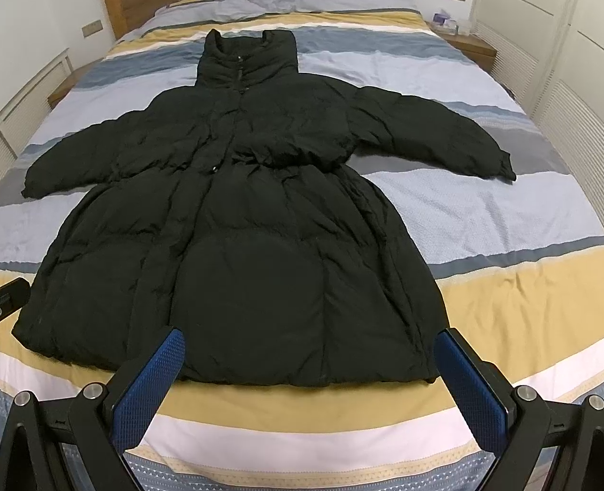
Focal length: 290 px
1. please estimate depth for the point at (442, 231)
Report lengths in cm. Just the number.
40.5
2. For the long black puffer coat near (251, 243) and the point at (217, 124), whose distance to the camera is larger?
point at (217, 124)
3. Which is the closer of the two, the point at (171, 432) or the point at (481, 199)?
point at (171, 432)
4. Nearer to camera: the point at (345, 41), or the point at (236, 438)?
point at (236, 438)
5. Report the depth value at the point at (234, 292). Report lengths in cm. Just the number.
30.6
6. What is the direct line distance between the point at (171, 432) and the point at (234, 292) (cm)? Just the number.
19.0
